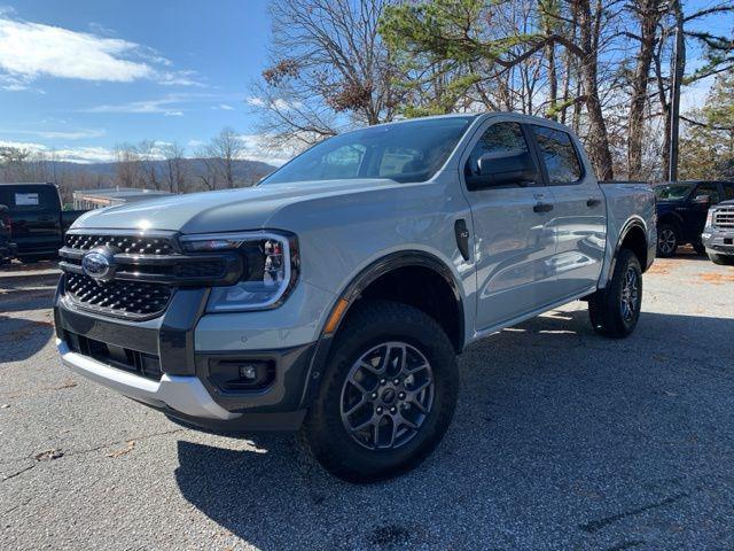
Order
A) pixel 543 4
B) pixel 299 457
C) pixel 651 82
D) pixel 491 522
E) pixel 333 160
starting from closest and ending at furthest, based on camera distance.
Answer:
pixel 491 522, pixel 299 457, pixel 333 160, pixel 543 4, pixel 651 82

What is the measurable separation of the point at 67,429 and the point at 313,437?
2.03 meters

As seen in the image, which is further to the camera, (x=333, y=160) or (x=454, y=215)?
(x=333, y=160)

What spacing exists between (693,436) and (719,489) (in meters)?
0.63

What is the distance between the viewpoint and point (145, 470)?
2.92 metres

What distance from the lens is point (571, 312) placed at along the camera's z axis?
6.61 meters

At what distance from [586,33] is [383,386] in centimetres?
1755

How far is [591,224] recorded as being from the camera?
179 inches

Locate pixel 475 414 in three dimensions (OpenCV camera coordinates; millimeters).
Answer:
(718, 924, 3547)

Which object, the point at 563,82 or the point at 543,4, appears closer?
the point at 543,4

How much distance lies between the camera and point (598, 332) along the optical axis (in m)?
5.36

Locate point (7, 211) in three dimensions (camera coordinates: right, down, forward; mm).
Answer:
(-7301, -1292, 10867)

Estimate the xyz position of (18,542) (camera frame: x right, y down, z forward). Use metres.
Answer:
(-1.51, 1.15, 2.31)

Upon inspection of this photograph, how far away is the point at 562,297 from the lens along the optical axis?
4246 mm

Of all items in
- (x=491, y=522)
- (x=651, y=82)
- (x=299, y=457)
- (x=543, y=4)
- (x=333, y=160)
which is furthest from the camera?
(x=651, y=82)

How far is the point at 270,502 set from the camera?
8.45 feet

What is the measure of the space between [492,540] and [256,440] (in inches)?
61.1

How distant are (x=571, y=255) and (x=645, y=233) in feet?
5.97

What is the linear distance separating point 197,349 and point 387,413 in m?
1.02

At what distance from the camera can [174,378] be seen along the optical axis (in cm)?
221

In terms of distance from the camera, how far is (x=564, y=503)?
2498 mm

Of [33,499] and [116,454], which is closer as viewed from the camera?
[33,499]

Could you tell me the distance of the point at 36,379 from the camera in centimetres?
461
